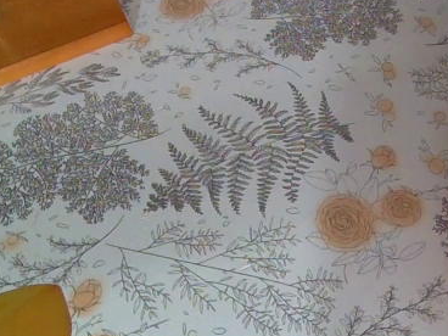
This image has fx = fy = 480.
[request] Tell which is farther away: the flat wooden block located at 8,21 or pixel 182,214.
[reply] That's the flat wooden block located at 8,21.
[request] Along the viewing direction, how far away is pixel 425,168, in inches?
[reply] 12.9 in or so.
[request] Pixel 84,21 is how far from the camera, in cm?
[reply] The depth is 39.8 cm.
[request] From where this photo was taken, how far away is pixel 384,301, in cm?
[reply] Maybe 29.6 cm.
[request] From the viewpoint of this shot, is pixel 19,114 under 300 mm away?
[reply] no
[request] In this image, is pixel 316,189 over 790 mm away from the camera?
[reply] no
